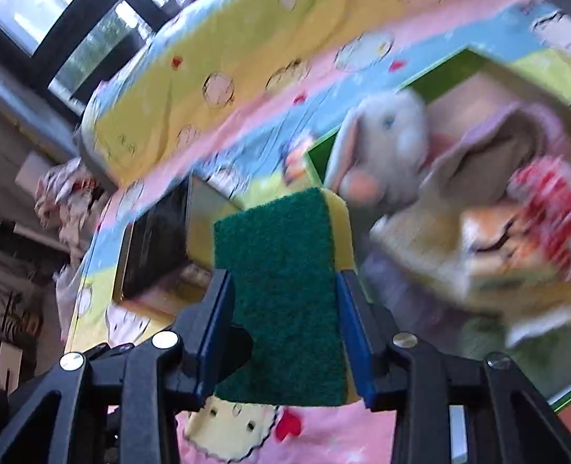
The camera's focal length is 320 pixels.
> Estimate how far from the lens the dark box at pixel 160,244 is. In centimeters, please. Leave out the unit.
31.3
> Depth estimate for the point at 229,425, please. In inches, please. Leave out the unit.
10.6
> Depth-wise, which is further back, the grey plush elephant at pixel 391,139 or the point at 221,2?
point at 221,2
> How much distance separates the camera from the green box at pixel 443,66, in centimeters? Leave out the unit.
24.3
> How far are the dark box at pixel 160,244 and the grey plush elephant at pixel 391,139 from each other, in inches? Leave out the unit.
9.4
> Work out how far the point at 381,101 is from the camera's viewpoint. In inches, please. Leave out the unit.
8.8
